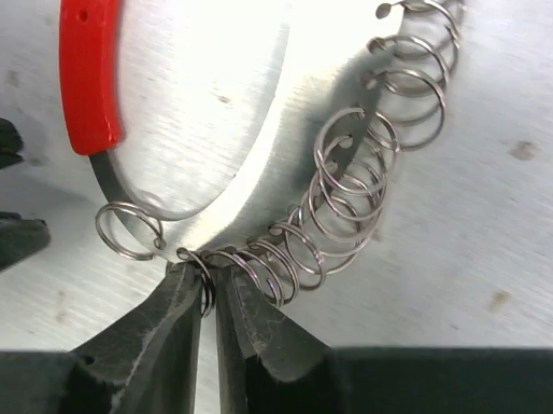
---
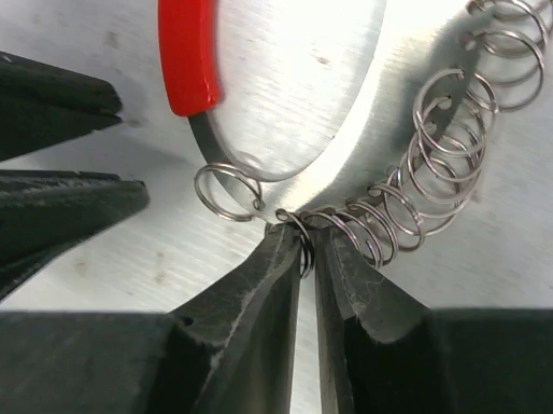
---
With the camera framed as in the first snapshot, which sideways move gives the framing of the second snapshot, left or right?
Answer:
left
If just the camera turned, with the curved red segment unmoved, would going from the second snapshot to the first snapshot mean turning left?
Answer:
no
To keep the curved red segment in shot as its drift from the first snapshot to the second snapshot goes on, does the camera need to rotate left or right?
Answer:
right
